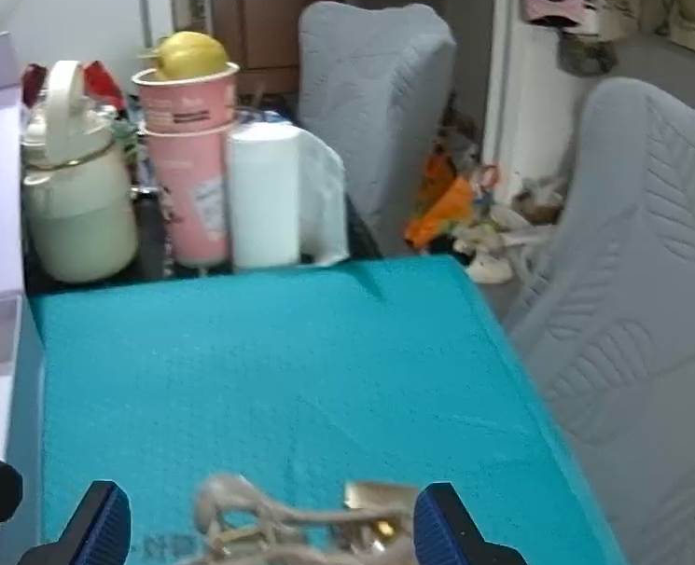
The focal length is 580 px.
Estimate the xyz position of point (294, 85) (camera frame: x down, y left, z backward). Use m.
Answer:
(-1.400, 0.346, -3.894)

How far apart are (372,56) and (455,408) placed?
56.2 cm

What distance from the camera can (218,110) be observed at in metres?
0.43

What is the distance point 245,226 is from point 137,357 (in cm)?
14.9

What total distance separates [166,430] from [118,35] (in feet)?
2.89

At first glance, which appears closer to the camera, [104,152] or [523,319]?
[104,152]

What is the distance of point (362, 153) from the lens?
0.69 meters

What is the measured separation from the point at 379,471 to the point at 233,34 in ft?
12.48

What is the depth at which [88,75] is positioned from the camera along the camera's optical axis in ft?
2.61

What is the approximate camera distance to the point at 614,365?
15.87 inches

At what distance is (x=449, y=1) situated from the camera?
224.6cm

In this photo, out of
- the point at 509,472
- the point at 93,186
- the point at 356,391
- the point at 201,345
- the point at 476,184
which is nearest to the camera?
the point at 509,472

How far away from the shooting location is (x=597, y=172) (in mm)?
455

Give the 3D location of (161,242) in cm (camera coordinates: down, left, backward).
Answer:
(-4.1, 18.2, -54.8)

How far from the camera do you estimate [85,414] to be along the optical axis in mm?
335

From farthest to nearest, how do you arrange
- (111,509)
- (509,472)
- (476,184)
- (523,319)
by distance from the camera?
(476,184), (523,319), (509,472), (111,509)

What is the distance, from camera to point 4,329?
357 mm

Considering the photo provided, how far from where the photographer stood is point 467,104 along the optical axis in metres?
2.27

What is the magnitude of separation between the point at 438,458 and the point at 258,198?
0.826 ft

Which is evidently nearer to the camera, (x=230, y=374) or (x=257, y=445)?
(x=257, y=445)

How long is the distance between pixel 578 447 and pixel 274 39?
3800mm

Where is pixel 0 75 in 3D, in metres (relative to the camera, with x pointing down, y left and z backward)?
(-0.196, 0.301, -0.423)

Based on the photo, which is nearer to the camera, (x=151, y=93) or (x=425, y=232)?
(x=151, y=93)
